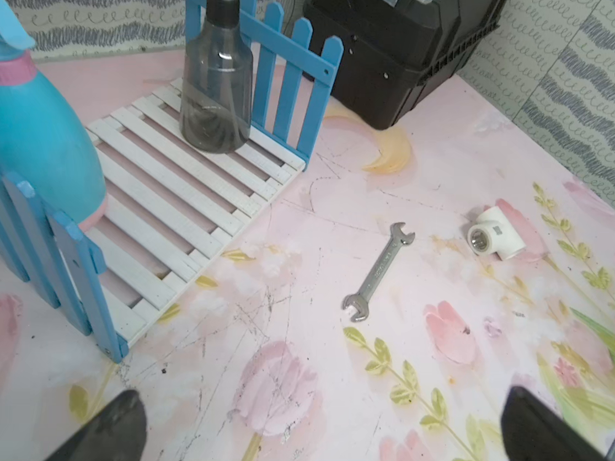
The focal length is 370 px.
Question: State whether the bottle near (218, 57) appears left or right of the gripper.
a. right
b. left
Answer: b

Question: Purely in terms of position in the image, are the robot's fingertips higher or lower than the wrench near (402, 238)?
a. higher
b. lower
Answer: b

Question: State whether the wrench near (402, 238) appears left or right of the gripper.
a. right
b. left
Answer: a

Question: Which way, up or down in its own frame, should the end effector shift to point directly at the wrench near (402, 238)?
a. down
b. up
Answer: a

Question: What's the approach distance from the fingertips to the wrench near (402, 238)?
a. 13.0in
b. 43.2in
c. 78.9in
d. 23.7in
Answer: a

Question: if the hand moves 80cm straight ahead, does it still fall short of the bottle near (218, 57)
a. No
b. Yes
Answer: a

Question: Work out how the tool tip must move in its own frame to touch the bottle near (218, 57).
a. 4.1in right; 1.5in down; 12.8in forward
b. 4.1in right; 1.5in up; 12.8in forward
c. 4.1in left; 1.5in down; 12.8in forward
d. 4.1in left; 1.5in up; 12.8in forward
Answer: d

